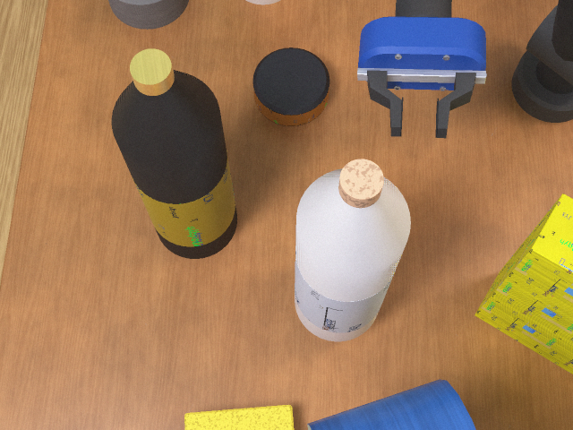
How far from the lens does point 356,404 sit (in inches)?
31.81

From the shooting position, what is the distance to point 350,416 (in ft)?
1.82

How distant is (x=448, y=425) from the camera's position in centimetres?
53.2

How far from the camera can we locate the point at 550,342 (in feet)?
2.56

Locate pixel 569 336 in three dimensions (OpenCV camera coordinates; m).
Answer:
(0.256, 0.110, 0.741)

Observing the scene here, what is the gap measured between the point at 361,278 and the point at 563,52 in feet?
1.16

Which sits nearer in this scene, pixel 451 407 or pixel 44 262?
pixel 451 407

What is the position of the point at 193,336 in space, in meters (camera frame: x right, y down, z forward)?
(-0.094, 0.123, 0.833)

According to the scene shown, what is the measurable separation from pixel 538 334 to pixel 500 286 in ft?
0.27

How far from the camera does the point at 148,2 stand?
92.2cm

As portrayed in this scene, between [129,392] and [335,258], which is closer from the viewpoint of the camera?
[335,258]

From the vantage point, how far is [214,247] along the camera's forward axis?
84.7 cm

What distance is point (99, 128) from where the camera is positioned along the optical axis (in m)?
0.92

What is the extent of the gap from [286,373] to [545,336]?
252 millimetres

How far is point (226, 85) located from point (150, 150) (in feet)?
1.05

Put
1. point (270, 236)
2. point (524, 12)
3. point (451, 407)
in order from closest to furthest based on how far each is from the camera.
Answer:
point (451, 407), point (270, 236), point (524, 12)

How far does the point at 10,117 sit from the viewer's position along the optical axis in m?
1.61
